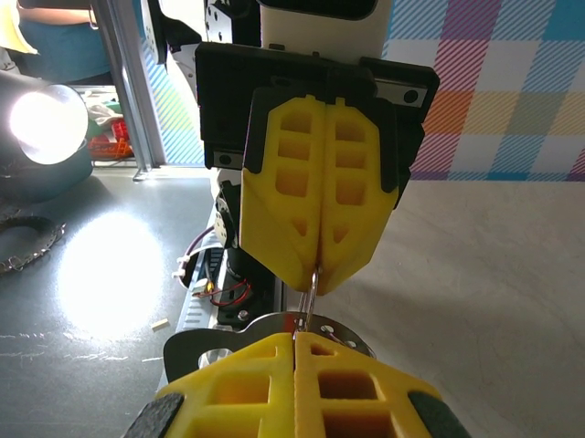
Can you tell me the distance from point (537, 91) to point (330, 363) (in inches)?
31.38

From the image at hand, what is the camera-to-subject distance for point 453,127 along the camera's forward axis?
2.333ft

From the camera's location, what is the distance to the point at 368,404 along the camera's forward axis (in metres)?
0.060

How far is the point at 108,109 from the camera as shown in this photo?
0.916m

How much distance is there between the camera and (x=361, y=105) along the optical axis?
128mm

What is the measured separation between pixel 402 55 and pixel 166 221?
50.3 centimetres

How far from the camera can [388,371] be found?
70mm

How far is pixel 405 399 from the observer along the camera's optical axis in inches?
2.38

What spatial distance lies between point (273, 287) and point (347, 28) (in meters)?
0.384

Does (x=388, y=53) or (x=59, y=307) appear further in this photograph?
(x=388, y=53)

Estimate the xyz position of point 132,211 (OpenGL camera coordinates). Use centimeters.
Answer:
(-27.5, 1.6, -63.4)

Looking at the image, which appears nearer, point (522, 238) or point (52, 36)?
point (522, 238)

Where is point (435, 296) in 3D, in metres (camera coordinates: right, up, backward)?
(0.199, -0.103, -0.484)

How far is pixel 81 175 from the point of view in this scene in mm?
685

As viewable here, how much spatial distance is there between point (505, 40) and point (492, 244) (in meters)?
0.354

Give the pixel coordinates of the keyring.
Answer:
(313, 296)

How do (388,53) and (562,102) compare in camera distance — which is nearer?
(388,53)

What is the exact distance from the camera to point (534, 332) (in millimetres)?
438
